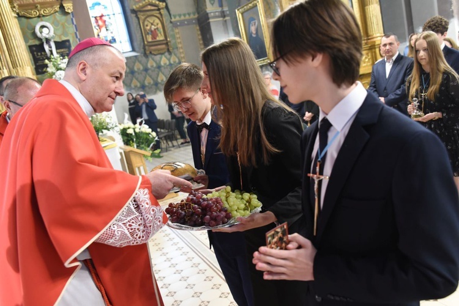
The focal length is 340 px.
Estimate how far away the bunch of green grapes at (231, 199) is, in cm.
181.4
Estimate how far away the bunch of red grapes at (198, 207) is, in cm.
181.1
